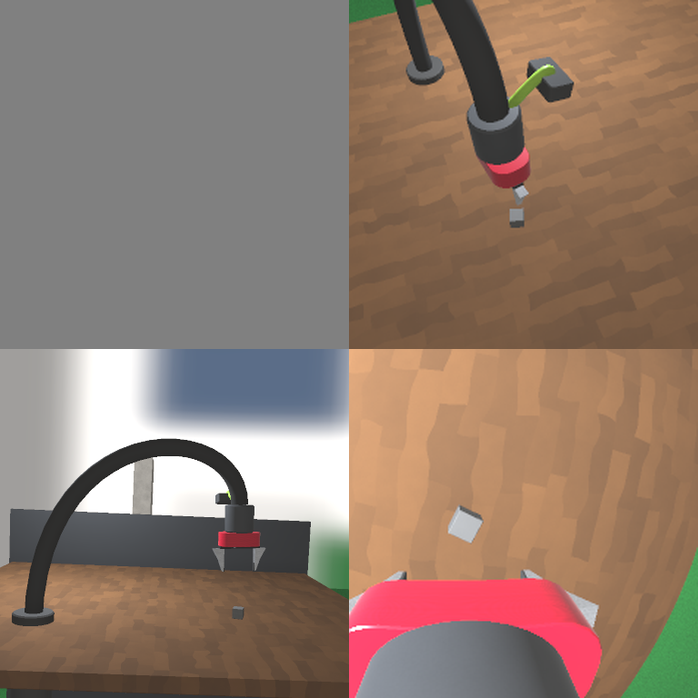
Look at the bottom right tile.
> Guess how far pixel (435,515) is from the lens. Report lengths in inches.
It's about 10.5 inches away.
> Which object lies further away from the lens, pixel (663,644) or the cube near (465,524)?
Pixel (663,644) is deeper.
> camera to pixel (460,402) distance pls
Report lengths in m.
The camera is 0.242 meters from pixel (460,402).
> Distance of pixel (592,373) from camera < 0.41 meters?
yes
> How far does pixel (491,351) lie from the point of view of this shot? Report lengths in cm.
It's roughly 23.5 centimeters from the lens.
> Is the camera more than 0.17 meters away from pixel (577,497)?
yes
